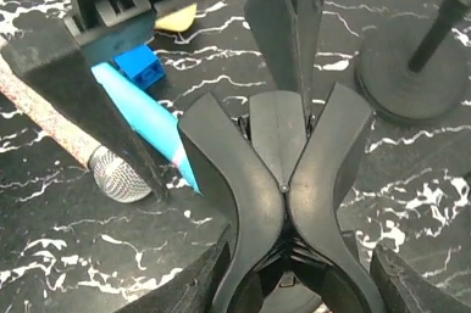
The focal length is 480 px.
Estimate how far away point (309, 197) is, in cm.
10.6
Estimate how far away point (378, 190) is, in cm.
46.3
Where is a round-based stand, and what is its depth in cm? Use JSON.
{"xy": [406, 96], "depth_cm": 46.8}
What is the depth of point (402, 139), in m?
0.48
